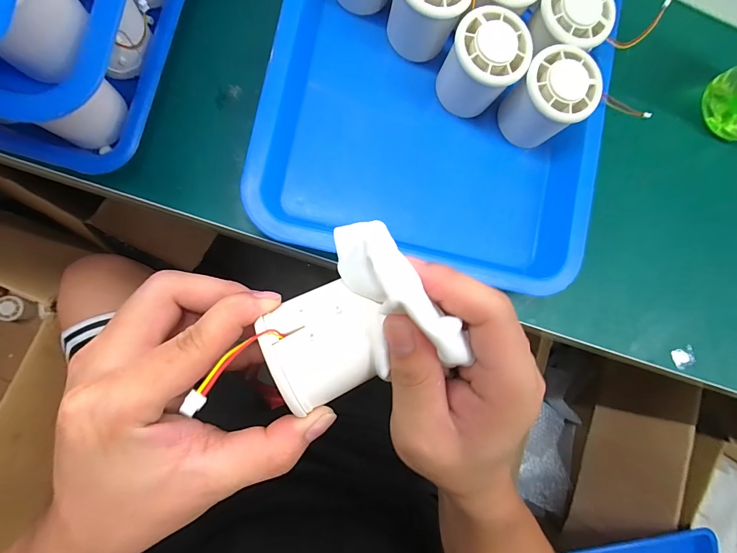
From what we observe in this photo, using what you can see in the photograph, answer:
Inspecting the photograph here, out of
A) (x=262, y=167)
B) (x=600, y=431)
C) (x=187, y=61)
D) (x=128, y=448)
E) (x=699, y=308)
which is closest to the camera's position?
(x=128, y=448)

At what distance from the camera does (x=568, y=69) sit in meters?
0.26

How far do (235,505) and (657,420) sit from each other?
80.3 cm

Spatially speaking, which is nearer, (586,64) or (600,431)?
(586,64)

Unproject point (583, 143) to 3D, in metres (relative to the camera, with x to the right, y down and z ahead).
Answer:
(0.172, -0.106, 0.283)

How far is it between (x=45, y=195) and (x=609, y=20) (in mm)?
694

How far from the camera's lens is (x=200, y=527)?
1.030ft

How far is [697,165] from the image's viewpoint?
1.140ft

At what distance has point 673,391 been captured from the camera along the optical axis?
66.1 cm

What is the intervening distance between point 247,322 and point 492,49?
246 millimetres

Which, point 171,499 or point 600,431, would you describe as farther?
point 600,431

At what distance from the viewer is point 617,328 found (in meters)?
0.32

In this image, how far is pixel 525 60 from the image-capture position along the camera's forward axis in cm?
25.5

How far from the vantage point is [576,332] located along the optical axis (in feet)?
1.03

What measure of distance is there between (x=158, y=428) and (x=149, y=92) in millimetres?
226

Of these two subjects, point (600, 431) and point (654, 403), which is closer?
point (654, 403)

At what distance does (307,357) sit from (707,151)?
432mm

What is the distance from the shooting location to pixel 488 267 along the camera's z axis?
28.2 centimetres

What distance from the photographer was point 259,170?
0.821 feet

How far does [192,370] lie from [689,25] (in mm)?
471

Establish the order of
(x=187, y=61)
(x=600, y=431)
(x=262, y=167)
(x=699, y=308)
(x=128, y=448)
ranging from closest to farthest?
(x=128, y=448)
(x=262, y=167)
(x=187, y=61)
(x=699, y=308)
(x=600, y=431)

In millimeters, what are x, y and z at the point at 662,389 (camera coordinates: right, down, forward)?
(559, 214, 674)

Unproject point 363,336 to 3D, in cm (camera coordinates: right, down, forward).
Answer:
(-0.2, 2.7, 15.8)
